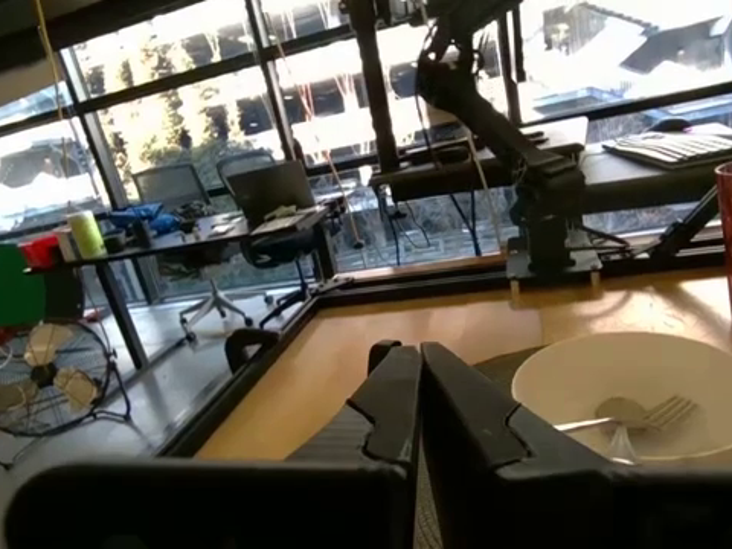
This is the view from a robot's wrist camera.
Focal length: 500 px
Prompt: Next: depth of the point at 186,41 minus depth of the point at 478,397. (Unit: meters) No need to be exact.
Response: 3.3 meters

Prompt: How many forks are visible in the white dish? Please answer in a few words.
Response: One fork

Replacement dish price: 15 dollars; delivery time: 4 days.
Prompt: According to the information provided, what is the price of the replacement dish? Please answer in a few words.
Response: 15 dollars

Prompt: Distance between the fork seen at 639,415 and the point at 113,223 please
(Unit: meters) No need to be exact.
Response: 3.5 meters

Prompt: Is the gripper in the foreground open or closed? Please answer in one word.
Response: Closed

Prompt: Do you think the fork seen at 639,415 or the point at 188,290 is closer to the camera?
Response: the fork seen at 639,415

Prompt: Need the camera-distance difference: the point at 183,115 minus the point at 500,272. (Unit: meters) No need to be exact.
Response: 2.8 meters

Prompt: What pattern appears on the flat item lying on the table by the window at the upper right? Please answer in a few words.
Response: Dark and light stripes

